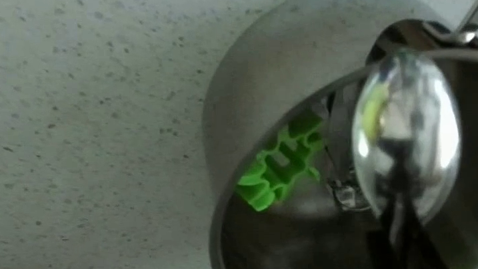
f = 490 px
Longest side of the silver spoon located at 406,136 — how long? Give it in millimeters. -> Roughly 48 millimeters.
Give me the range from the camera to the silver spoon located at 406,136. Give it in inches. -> I'd estimate 6.0 inches.
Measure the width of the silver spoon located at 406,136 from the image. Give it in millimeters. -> My estimate is 34 millimeters.
